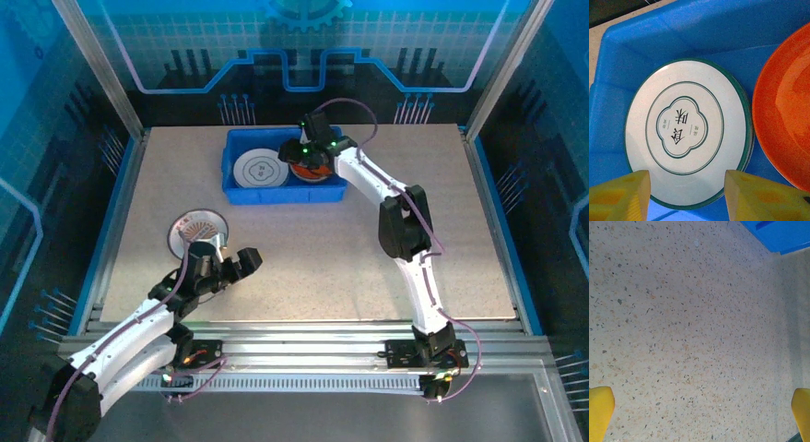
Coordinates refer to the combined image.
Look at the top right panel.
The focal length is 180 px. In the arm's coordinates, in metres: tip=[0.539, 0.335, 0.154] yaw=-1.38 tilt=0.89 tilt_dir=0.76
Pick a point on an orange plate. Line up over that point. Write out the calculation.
Orange plate: pixel (794, 110)
Spot straight below the gripper: (752, 167)
Gap right in the image ≈ 0.050 m
Gap up in the image ≈ 0.052 m
Image right, in the arm's axes = (cos(yaw), sin(yaw)) = (cos(-1.38), sin(-1.38)) = (0.190, -0.982)
Image up, in the arm's axes = (-sin(yaw), cos(yaw)) = (0.982, 0.190)
Move = gap right × image right + gap up × image up = 0.050 × (0.190, -0.982) + 0.052 × (0.982, 0.190) = (0.061, -0.039) m
Target = tip + move = (0.539, 0.335) + (0.061, -0.039) = (0.600, 0.296) m
Length of the move = √(0.061² + (-0.039)²) = 0.072 m
Lined up before moving (within 0.02 m)? 0.072 ≥ 0.02, so no
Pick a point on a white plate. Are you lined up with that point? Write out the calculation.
White plate: pixel (687, 131)
Spot straight below the gripper: (752, 167)
Gap right in the image ≈ -0.063 m
Gap up in the image ≈ 0.043 m
Image right, in the arm's axes = (cos(yaw), sin(yaw)) = (cos(-1.38), sin(-1.38)) = (0.190, -0.982)
Image up, in the arm's axes = (-sin(yaw), cos(yaw)) = (0.982, 0.190)
Move = gap right × image right + gap up × image up = -0.063 × (0.190, -0.982) + 0.043 × (0.982, 0.190) = (0.030, 0.070) m
Target = tip + move = (0.539, 0.335) + (0.030, 0.070) = (0.569, 0.405) m
Length of the move = √(0.030² + 0.070²) = 0.076 m
Lined up (within 0.02 m)? 0.076 ≥ 0.02, so no
